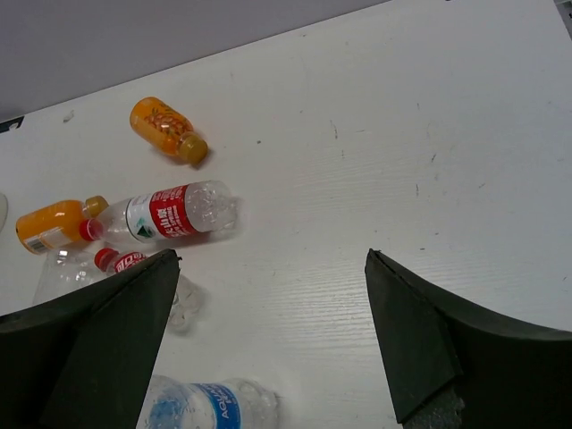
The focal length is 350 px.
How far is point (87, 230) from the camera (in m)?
0.490
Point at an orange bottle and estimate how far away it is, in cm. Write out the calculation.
Pixel: (48, 228)
Edges: (56, 203), (70, 242)
Span in pixels = sqrt((70 - 56)^2 + (242 - 203)^2) = 41 px
True span: about 6.1 cm
Depth = focal length * true span / span in pixels = 350 * 6.1 / 41 = 52.1 cm
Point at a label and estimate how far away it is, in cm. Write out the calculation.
Pixel: (155, 214)
Edges: (155, 192), (163, 237)
Span in pixels = sqrt((163 - 155)^2 + (237 - 192)^2) = 46 px
True span: about 5.8 cm
Depth = focal length * true span / span in pixels = 350 * 5.8 / 46 = 44.1 cm
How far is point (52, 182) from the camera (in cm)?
64.2
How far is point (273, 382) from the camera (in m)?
0.359
